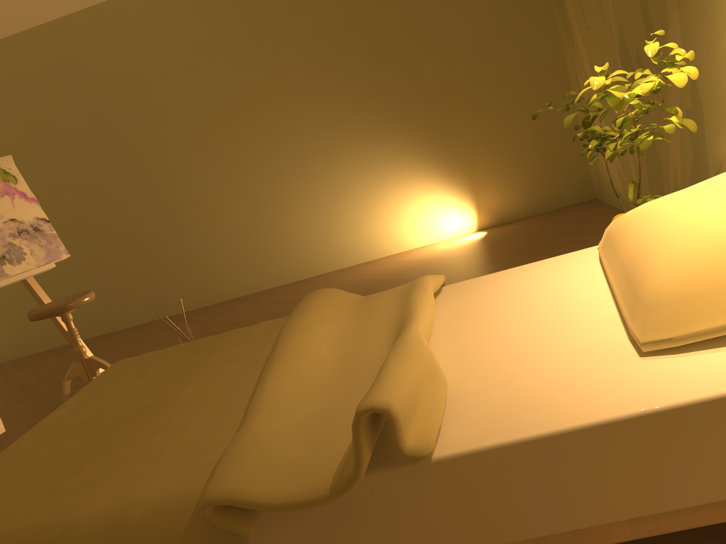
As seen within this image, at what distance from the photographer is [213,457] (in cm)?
115

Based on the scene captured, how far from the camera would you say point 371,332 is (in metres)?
1.62

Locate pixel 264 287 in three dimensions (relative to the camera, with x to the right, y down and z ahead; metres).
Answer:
(-0.79, 0.12, 5.01)

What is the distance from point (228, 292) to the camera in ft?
16.6

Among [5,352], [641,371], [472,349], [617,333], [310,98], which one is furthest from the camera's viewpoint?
[5,352]

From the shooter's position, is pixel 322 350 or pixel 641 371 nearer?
pixel 641 371

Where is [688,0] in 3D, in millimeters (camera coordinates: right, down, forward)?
(1230, -1029, 2379)

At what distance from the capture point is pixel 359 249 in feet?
16.0

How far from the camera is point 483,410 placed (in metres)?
1.11

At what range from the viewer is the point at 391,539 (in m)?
1.04

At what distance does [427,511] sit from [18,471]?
94 centimetres

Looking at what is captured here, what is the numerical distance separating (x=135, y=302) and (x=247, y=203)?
1.27 meters

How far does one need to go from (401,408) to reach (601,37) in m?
3.21

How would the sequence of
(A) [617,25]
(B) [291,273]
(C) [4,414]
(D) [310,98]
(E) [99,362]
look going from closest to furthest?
1. (A) [617,25]
2. (E) [99,362]
3. (C) [4,414]
4. (D) [310,98]
5. (B) [291,273]

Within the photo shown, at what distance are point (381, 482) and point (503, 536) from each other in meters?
0.22

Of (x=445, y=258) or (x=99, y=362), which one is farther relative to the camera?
(x=445, y=258)

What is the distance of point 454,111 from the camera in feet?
15.0

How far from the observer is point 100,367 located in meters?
3.42

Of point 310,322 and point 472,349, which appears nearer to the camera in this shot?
point 472,349

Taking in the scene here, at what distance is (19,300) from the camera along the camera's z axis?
523 centimetres

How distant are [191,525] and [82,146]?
178 inches

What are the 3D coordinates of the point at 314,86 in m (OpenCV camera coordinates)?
(-0.36, -1.36, 4.63)

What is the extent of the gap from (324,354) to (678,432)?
787 millimetres
